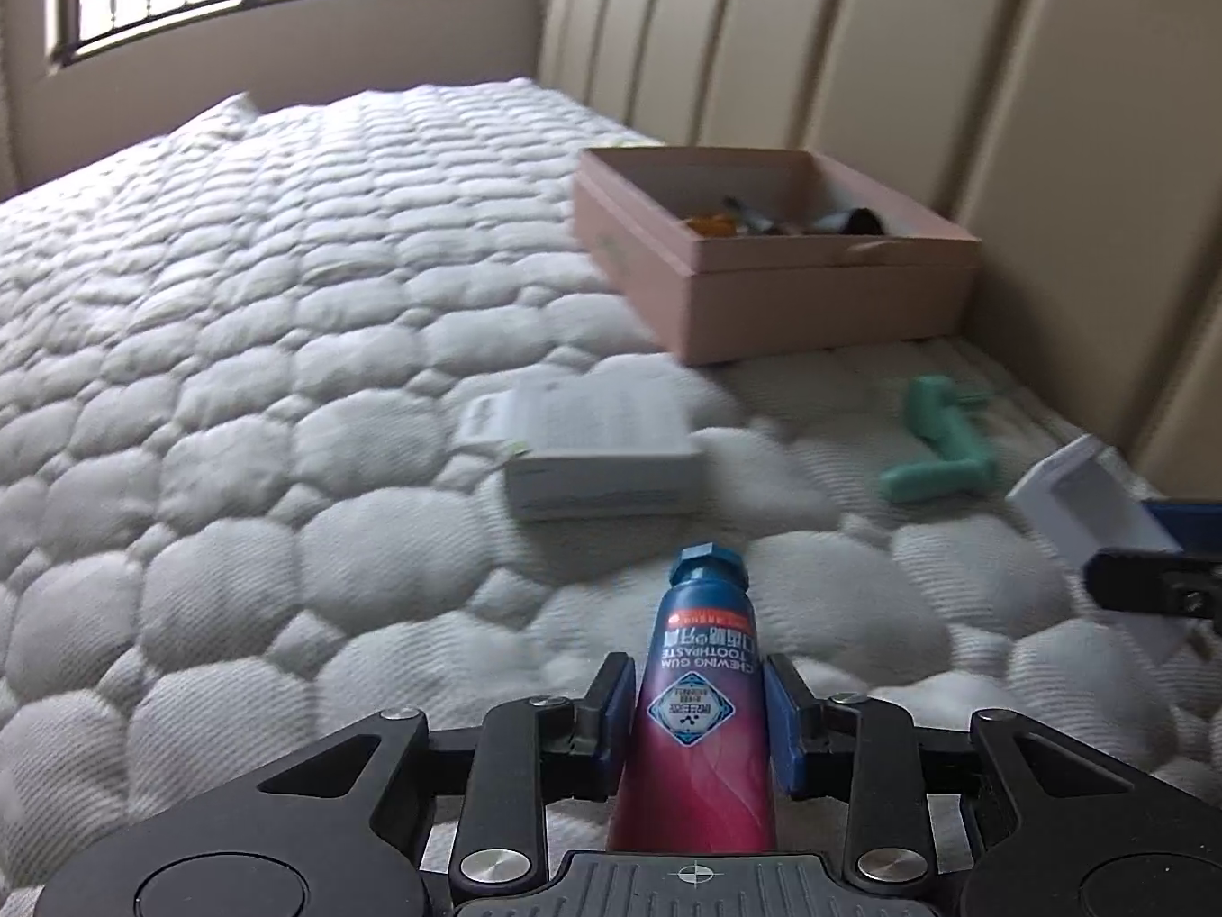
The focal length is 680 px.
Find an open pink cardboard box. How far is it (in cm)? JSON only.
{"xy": [781, 272], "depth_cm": 31.4}
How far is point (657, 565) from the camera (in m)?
0.22
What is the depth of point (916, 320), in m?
0.38
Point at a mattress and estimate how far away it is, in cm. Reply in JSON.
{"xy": [239, 362], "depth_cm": 29.1}
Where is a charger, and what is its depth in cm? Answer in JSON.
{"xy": [1088, 511], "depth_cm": 18.5}
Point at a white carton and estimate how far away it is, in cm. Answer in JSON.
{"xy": [600, 452], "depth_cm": 22.1}
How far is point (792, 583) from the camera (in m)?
0.22
